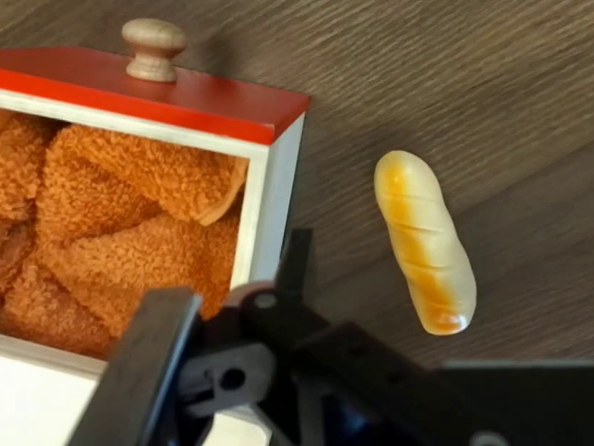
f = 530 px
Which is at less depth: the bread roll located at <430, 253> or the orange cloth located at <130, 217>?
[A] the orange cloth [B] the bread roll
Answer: [A] the orange cloth
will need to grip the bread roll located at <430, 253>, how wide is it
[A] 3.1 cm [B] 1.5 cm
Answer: [A] 3.1 cm
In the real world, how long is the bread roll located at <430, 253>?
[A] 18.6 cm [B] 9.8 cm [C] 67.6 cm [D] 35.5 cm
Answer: [B] 9.8 cm
